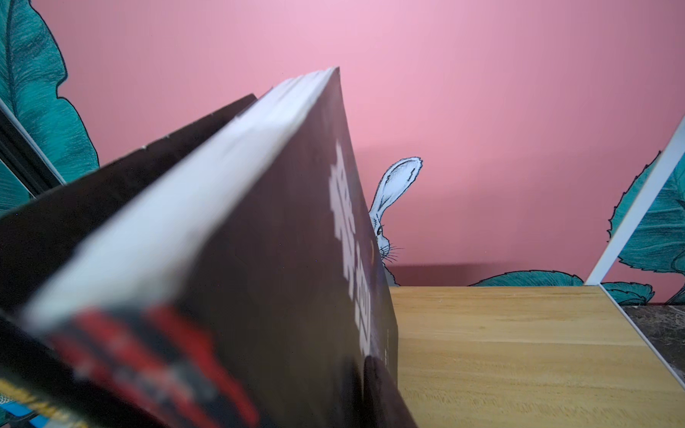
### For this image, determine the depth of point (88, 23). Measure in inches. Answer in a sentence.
In camera coordinates, point (88, 23) has a depth of 12.2 in.

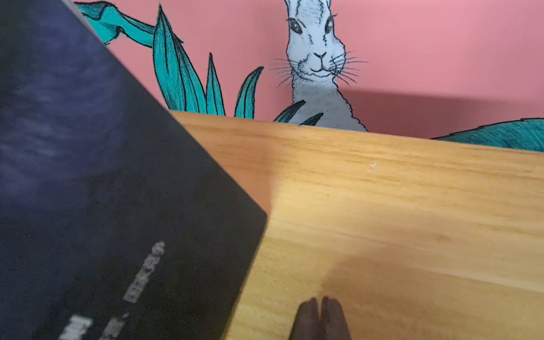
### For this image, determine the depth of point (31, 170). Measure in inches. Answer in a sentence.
In camera coordinates, point (31, 170) has a depth of 2.5 in.

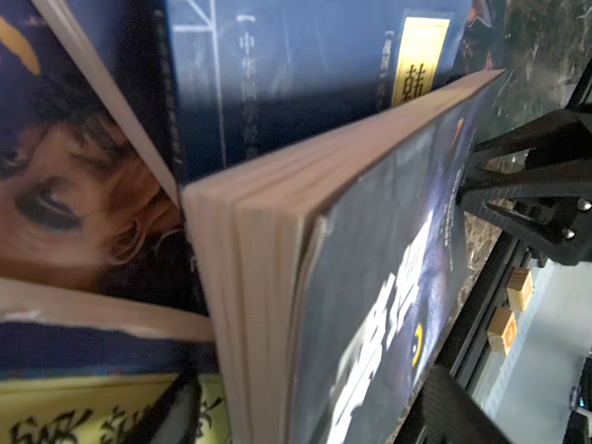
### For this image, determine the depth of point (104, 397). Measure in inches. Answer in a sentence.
In camera coordinates, point (104, 397) has a depth of 3.3 in.

